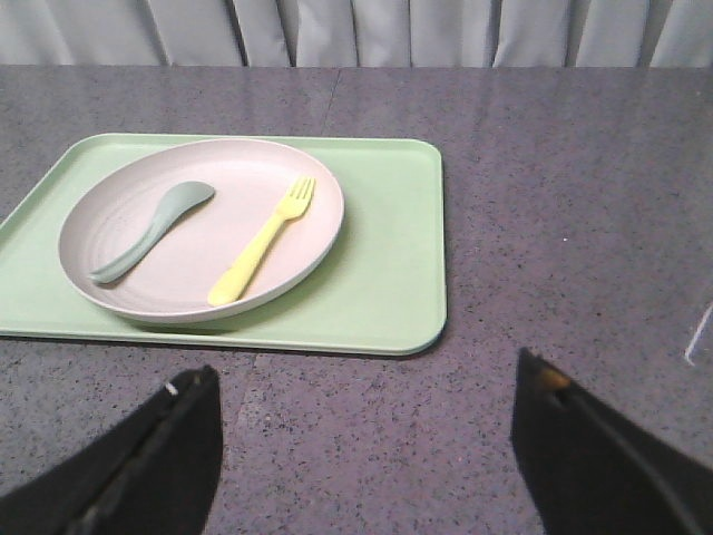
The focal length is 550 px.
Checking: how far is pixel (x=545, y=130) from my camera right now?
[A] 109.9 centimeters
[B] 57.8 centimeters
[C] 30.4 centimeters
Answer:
[B]
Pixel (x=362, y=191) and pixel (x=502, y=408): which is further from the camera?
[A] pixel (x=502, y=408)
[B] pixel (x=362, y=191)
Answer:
[B]
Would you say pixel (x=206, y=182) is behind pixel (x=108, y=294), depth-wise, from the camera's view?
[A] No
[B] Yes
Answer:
[B]
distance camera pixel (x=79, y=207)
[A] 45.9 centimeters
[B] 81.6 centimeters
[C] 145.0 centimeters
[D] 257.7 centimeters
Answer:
[A]
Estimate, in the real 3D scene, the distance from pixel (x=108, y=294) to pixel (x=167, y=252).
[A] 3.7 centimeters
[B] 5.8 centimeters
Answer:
[B]
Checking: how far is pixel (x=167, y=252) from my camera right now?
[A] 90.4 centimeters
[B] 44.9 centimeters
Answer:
[B]
